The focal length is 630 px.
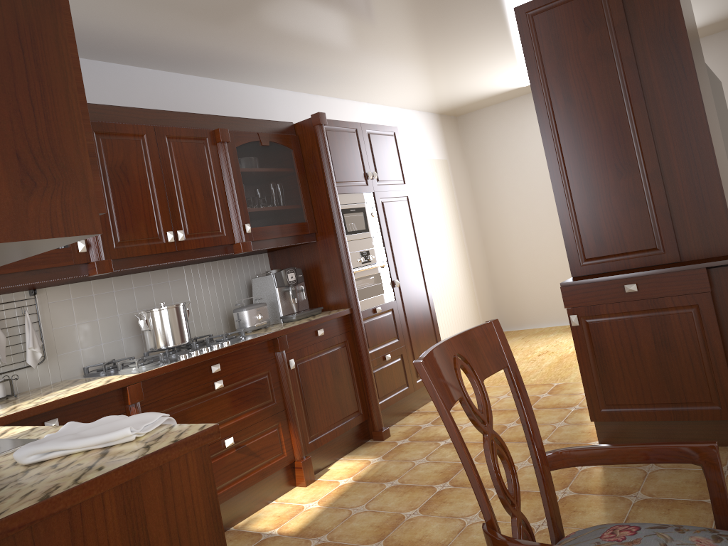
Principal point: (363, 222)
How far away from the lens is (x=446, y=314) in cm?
603

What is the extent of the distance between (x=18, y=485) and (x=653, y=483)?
7.52 ft

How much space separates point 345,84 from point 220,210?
1946mm

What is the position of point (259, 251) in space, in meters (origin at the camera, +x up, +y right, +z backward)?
(-0.17, -0.61, -3.68)

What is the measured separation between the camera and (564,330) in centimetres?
627

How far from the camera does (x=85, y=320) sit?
3105 millimetres

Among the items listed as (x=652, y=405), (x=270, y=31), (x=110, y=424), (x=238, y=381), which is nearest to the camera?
(x=110, y=424)

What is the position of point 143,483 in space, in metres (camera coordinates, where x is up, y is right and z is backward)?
(-0.50, -0.42, -1.21)

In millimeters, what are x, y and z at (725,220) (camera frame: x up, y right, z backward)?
(12, 1589, -2762)

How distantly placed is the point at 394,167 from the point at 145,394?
2579mm

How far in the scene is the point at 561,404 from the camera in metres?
3.79

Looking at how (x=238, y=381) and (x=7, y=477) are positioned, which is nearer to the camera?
(x=7, y=477)

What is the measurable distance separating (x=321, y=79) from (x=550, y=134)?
2029 millimetres

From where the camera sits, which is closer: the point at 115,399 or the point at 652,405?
the point at 115,399

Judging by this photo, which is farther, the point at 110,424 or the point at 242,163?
the point at 242,163

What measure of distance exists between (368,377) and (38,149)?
9.53 feet

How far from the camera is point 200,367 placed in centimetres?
290

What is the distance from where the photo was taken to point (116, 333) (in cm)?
323

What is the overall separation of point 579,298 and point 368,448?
1.55m

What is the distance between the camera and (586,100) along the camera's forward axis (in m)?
3.04

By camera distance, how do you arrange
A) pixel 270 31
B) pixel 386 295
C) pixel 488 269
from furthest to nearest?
pixel 488 269 > pixel 386 295 > pixel 270 31

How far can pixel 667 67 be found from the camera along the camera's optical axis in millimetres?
2848

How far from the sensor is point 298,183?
391cm
